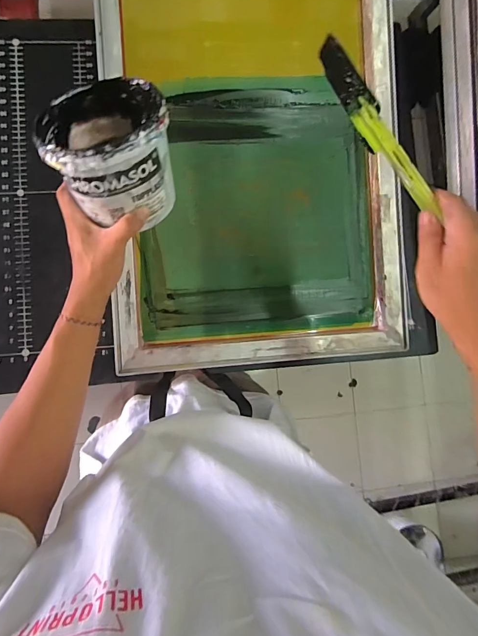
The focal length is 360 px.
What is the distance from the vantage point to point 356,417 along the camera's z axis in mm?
1498

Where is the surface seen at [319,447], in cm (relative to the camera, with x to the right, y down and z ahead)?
(28.2, 45.5, 147.4)

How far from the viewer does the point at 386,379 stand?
1.520 metres

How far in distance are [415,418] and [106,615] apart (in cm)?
149.6

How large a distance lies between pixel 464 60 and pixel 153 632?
30.48 inches

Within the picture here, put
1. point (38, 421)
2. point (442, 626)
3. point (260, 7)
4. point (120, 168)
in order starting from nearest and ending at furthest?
point (442, 626)
point (120, 168)
point (38, 421)
point (260, 7)

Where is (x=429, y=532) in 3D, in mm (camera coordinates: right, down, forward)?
(638, 715, 1468)

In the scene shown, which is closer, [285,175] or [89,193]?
[89,193]

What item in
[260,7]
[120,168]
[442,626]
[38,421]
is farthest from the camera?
[260,7]

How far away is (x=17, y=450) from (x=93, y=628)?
7.54 inches

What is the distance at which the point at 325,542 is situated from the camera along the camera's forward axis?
31.7 cm

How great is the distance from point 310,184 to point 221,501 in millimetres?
478

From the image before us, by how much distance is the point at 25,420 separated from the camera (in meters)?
0.360

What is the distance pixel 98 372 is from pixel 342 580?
0.408m

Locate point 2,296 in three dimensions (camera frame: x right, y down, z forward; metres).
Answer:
(-0.365, -0.036, 0.521)

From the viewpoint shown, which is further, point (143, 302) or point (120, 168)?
point (143, 302)

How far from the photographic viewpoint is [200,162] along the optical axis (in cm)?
56.6

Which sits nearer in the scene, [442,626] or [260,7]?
[442,626]

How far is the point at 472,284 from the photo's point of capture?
342 millimetres

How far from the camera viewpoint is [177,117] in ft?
1.735

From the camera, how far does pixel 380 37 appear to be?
0.546m

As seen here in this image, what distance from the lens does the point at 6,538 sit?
0.302 m

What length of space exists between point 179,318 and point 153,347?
6.2cm
